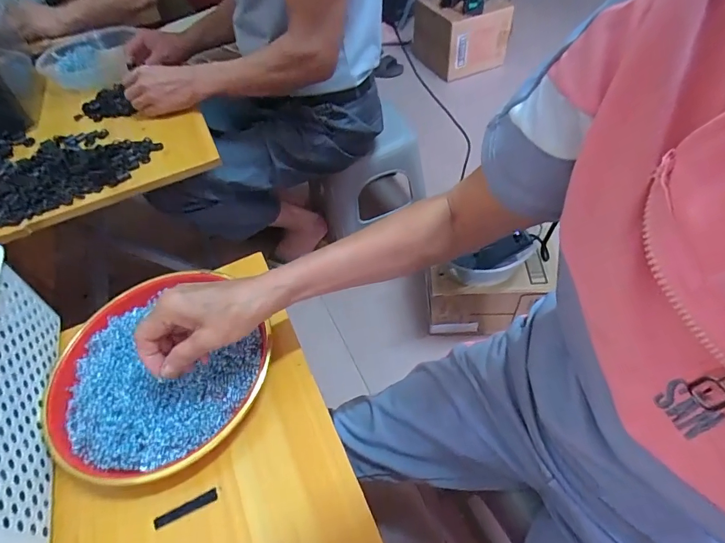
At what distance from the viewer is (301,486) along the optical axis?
338 mm

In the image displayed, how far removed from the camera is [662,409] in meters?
0.25

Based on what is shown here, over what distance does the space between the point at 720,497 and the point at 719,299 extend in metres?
0.12

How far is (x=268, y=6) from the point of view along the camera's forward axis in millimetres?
652

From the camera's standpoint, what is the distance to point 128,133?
71.2cm

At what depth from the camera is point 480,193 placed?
1.213ft

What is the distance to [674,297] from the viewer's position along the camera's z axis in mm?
193

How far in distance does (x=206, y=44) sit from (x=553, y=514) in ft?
3.32

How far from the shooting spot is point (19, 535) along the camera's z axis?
0.984ft

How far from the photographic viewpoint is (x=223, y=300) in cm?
33.0

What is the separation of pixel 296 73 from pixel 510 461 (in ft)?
2.15

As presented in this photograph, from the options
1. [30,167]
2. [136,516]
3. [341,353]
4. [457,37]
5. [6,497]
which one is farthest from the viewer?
[457,37]

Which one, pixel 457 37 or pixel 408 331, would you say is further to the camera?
pixel 457 37

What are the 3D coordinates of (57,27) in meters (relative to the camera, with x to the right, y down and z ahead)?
(-0.797, -0.637, 1.037)

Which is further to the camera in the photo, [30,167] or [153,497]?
[30,167]

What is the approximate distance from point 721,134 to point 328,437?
0.34 metres

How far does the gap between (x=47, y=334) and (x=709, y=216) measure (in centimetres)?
56.4

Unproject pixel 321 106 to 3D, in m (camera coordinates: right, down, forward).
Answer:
(-0.080, -0.324, 0.782)

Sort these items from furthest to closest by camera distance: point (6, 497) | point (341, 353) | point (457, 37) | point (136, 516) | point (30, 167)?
point (457, 37) → point (341, 353) → point (30, 167) → point (136, 516) → point (6, 497)

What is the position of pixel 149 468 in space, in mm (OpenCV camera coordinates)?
(-182, 169, 339)

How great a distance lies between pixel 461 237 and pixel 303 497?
274 mm

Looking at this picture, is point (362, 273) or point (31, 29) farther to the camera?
point (31, 29)

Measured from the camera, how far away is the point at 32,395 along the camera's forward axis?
1.225 ft
